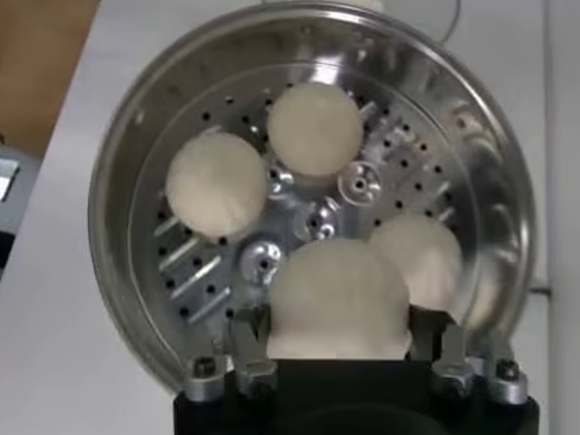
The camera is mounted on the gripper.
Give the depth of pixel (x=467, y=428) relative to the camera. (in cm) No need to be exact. 13
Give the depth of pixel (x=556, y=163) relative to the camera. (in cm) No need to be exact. 56
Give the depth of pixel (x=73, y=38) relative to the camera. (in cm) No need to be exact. 141
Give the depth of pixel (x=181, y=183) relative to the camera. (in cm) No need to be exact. 33
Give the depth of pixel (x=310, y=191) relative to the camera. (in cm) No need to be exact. 38
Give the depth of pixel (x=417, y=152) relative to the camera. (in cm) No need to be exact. 40
